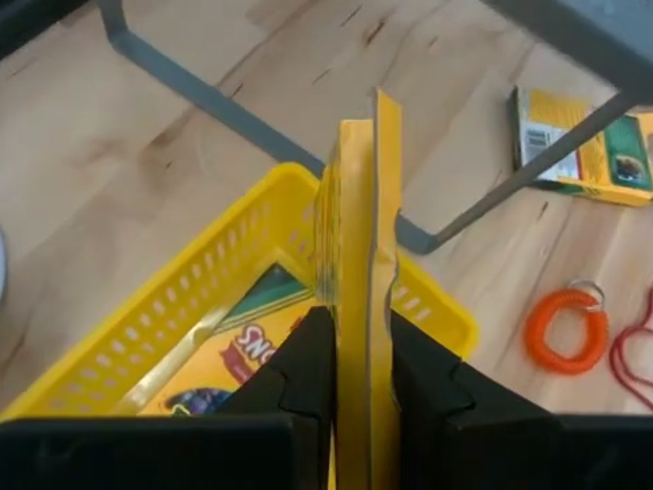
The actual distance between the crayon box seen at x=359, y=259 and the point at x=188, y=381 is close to 147 millimetres.
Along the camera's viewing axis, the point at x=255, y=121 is 263 millimetres out.
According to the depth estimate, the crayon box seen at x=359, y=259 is 80 millimetres from the camera.
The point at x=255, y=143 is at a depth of 258 millimetres.
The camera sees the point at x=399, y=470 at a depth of 74 millimetres.
